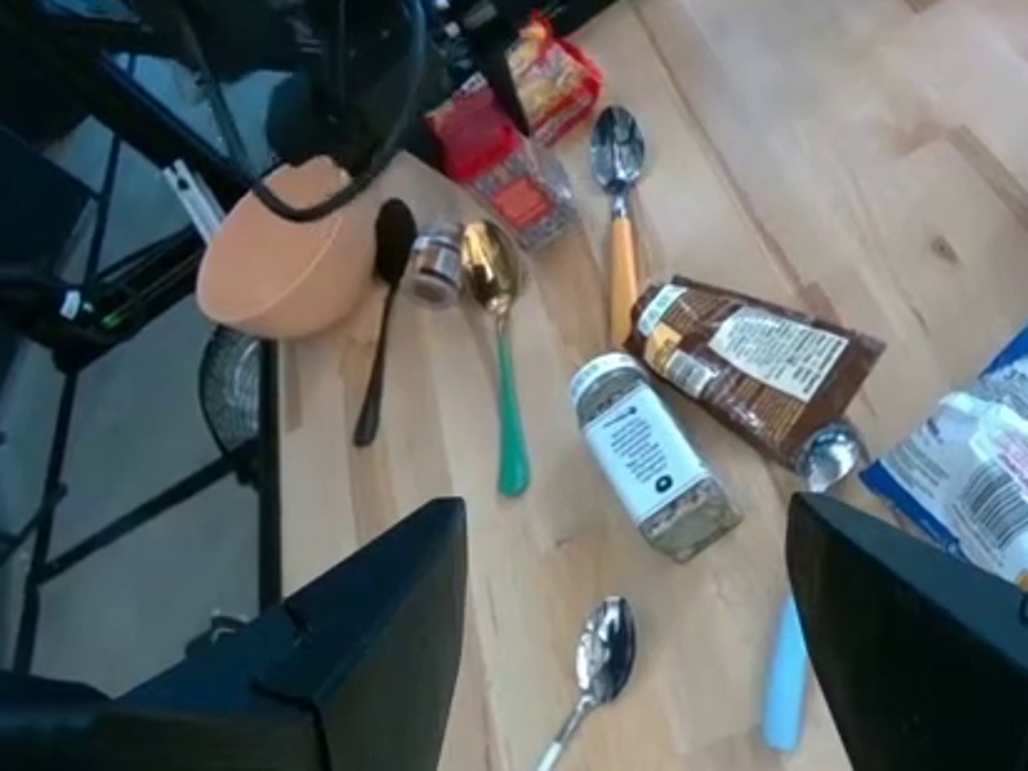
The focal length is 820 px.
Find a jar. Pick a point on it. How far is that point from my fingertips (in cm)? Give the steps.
Where the fingertips would meet: pixel (646, 539), depth ≈ 10.9 cm
Jar: pixel (684, 515), depth ≈ 37.5 cm
Ahead = object depth − fingertip depth = 37.5 − 10.9 = 26.6 cm
Right of the fingertips ≈ 4.3 cm
Down from the fingertips ≈ 3.4 cm
Straight-line distance = √(ahead² + right² + down²) = √(26.6² + 4.3² + 3.4²) = 27.2 cm
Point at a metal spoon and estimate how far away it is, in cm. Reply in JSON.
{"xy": [490, 268], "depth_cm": 54.3}
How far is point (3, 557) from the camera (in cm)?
236.2
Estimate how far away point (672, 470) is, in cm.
38.3
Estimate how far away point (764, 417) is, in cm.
41.1
